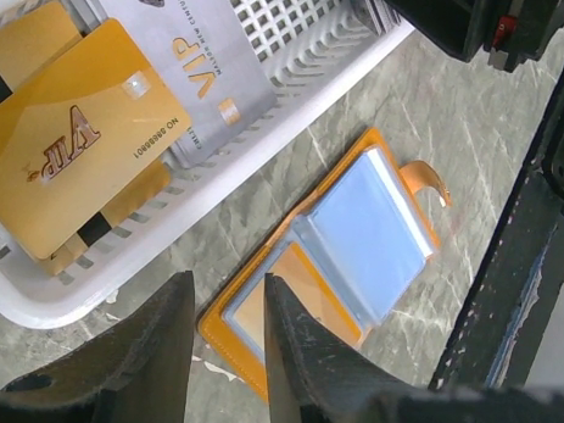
The orange-gold card near (48, 157) or the white basket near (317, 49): which one is nearer the fingertips? the orange-gold card
